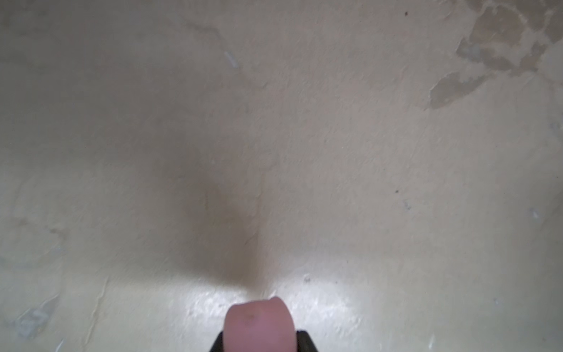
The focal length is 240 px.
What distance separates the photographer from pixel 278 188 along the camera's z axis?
0.414 feet

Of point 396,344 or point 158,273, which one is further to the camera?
point 396,344

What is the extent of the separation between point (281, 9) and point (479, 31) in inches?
4.19

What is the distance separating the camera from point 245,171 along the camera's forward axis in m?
0.123

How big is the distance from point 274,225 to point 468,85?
0.415 ft

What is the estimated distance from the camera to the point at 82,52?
0.356 feet

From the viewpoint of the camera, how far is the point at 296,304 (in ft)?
0.431

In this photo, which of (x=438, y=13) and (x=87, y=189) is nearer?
(x=87, y=189)

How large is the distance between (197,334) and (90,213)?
0.264 ft

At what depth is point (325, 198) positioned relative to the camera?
0.428ft

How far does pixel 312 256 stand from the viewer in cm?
13.1

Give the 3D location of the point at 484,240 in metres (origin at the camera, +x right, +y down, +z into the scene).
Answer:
(0.116, 0.035, 0.146)

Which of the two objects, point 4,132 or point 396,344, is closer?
point 4,132

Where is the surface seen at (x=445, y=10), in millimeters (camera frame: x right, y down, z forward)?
(85, -80, 134)

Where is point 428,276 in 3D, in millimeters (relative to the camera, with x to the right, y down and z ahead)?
(83, 54, 142)

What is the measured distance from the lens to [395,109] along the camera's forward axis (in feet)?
0.437

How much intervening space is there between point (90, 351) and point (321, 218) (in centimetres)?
13.8

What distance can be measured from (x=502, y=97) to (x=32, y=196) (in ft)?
0.820

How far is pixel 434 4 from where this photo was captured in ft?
0.437

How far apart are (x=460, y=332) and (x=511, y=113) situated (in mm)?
121

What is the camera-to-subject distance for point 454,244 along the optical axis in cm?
14.3
